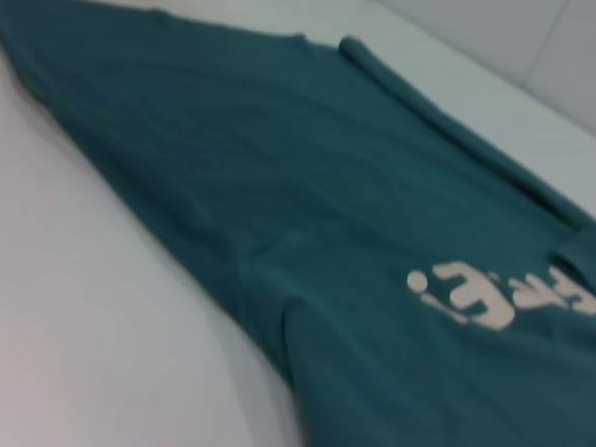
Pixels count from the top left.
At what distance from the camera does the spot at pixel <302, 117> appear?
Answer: about 58.5 centimetres
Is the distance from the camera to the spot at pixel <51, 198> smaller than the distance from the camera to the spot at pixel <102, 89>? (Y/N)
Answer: Y
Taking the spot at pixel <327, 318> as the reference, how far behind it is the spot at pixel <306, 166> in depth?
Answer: about 17.0 centimetres
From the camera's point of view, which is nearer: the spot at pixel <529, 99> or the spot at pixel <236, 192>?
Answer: the spot at pixel <236, 192>
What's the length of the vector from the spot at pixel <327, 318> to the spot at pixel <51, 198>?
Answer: about 16.7 centimetres
